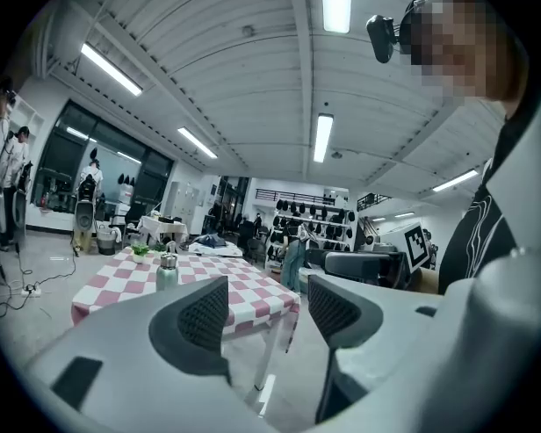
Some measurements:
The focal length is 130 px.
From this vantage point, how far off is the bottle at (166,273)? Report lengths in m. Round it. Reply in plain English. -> The bottle at (166,273) is at a depth of 0.33 m.
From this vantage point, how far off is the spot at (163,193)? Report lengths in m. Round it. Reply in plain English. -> The spot at (163,193) is at a depth of 3.50 m.
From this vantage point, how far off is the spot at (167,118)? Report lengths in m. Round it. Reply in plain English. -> The spot at (167,118) is at a depth of 1.99 m.
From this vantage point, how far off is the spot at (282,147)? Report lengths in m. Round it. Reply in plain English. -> The spot at (282,147) is at a depth of 2.83 m.
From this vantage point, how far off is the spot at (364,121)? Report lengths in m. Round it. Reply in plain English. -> The spot at (364,121) is at a depth of 1.52 m.
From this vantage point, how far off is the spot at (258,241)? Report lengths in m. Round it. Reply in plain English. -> The spot at (258,241) is at a depth of 3.53 m.
